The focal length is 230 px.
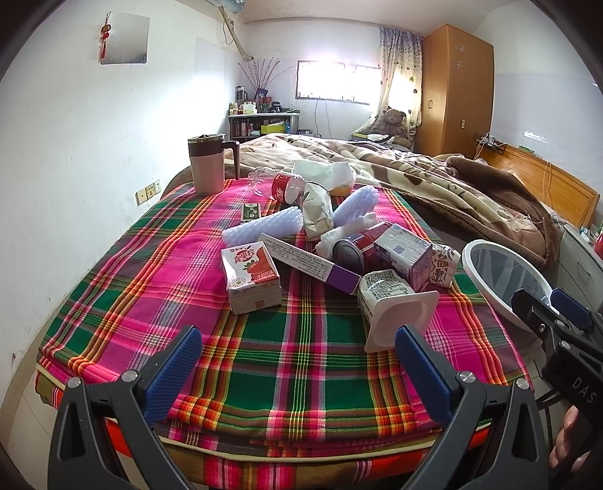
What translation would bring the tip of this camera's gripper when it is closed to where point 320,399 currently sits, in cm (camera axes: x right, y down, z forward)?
(1.7, 6.9, 2.1)

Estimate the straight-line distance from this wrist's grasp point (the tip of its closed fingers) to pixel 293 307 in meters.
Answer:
0.104

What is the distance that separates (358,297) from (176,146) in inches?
70.89

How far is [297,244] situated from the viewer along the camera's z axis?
328mm

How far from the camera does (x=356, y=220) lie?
305mm

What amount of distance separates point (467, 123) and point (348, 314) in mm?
2329

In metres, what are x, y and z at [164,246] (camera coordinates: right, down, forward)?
(-0.201, -0.021, 0.308)

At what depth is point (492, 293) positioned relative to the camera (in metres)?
0.241

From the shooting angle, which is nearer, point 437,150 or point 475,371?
point 475,371

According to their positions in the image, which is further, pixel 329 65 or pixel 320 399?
pixel 329 65

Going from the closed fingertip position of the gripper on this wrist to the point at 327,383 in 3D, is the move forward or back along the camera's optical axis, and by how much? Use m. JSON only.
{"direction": "forward", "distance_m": 0.033}

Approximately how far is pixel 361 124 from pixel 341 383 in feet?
9.356

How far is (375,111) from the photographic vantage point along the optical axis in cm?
211.5

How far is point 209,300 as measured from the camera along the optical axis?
0.236 metres

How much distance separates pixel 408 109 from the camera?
2019mm

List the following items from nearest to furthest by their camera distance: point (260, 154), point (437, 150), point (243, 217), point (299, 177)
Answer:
1. point (243, 217)
2. point (299, 177)
3. point (260, 154)
4. point (437, 150)

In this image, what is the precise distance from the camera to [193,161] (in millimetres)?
437

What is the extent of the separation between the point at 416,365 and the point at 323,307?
15.5 cm

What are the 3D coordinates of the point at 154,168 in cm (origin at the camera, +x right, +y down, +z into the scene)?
(-97.0, -62.2, 126.2)

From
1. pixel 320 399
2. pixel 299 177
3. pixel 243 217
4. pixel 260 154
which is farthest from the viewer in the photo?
pixel 260 154

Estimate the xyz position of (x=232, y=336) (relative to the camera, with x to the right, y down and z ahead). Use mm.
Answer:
(-59, 69, 196)

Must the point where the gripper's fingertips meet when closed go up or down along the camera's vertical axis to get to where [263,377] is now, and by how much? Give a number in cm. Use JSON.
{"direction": "down", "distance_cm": 5.7}

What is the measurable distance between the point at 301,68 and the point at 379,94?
947mm

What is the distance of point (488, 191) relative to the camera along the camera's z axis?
0.908 meters

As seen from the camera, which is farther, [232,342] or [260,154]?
[260,154]

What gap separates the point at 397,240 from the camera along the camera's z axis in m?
0.213

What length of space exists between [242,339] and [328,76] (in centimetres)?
290.8
